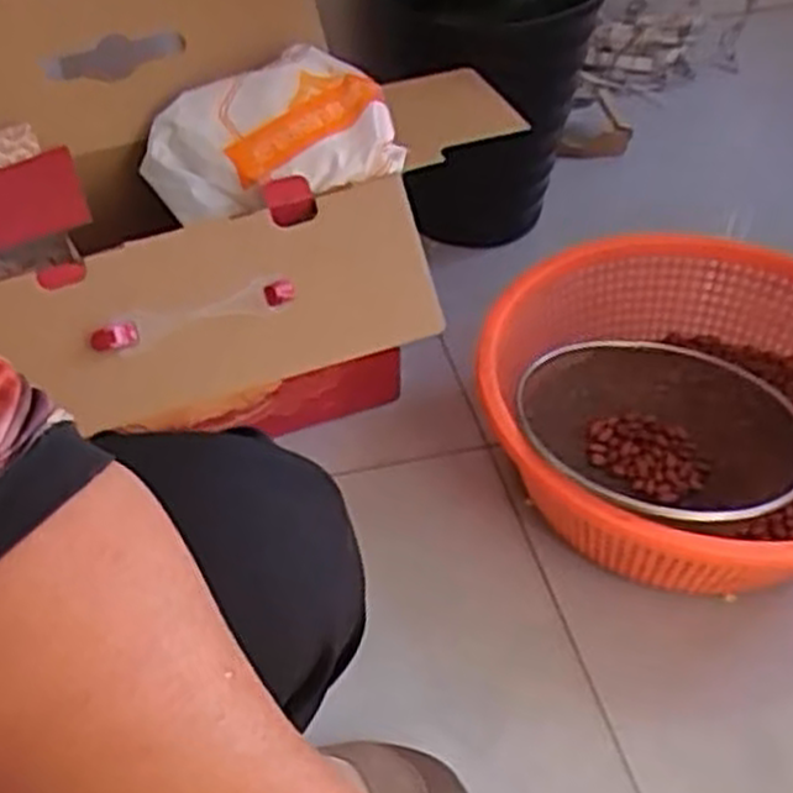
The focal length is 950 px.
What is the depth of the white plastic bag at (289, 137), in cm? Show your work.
Edges: (139, 174), (388, 106)
Real size ≈ 22.8 cm
Apparent size = √((388 - 139)² + (174 - 106)²) = 258 px
Distance from the camera = focal length × real size / apparent size = 950 × 22.8 / 258 = 84.0 cm
